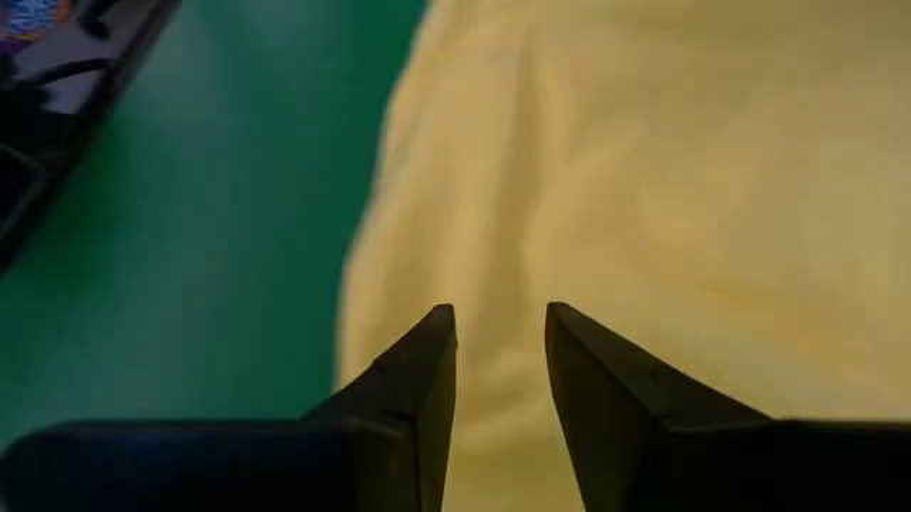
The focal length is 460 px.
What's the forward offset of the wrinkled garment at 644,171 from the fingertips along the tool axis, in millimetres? 92
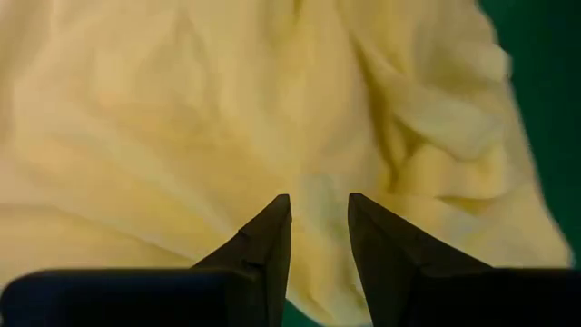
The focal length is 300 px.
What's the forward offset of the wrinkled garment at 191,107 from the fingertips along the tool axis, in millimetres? 96
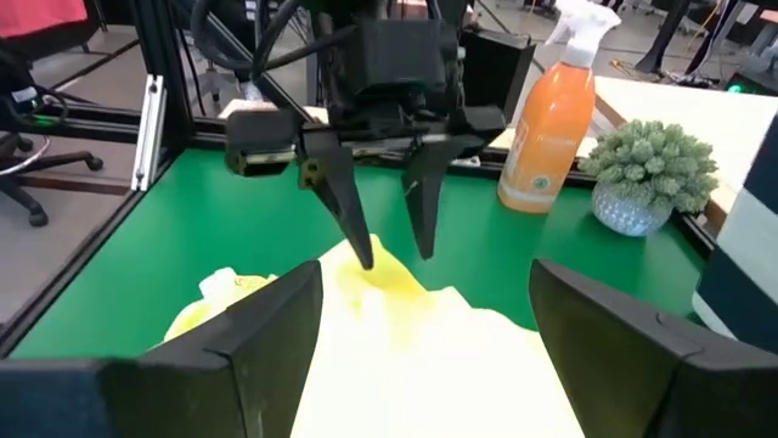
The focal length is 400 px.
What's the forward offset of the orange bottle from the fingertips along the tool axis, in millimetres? 377
